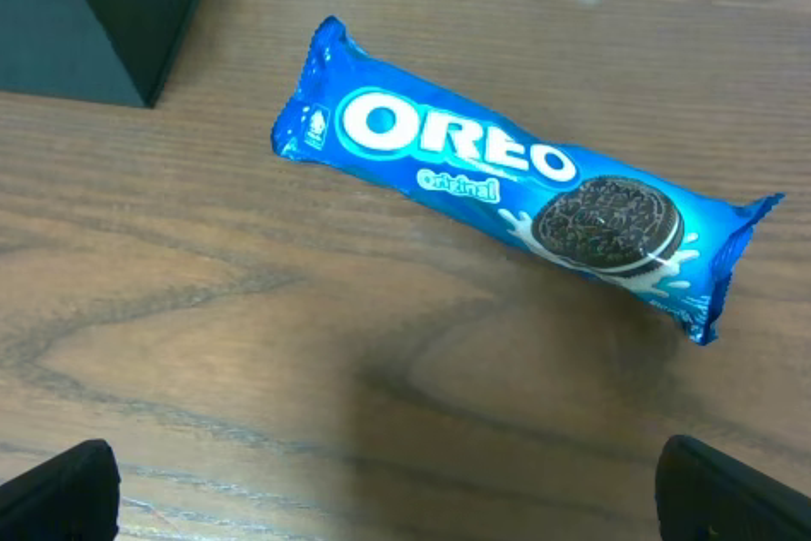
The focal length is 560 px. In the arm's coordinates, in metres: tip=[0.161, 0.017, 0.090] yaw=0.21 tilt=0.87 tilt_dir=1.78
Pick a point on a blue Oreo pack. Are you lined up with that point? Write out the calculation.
Blue Oreo pack: at (625, 228)
Spot straight below the gripper: (379, 510)
Gap right in the picture ≈ 0.082 m
Gap up in the picture ≈ 0.086 m
Picture right, in the arm's axes = (cos(yaw), sin(yaw)) = (cos(0.21), sin(0.21)) = (0.978, 0.208)
Picture up, in the arm's axes = (-sin(yaw), cos(yaw)) = (-0.208, 0.978)
Move = gap right * picture right + gap up * picture up = 0.082 * (0.978, 0.208) + 0.086 * (-0.208, 0.978) = (0.062, 0.101) m
New position = tip + move = (0.161, 0.017) + (0.062, 0.101) = (0.223, 0.118) m
Distance to move = sqrt(0.062^2 + 0.101^2) = 0.119 m
Lined up (within 0.02 m)? 0.119 >= 0.02, so no
